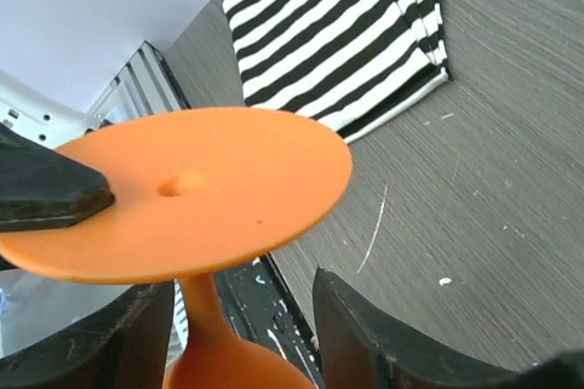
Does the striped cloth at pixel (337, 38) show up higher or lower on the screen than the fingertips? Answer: higher
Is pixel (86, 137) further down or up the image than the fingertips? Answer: up
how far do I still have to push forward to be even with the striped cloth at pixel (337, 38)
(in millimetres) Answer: 368
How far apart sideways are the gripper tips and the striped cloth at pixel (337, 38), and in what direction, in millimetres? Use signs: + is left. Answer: -91
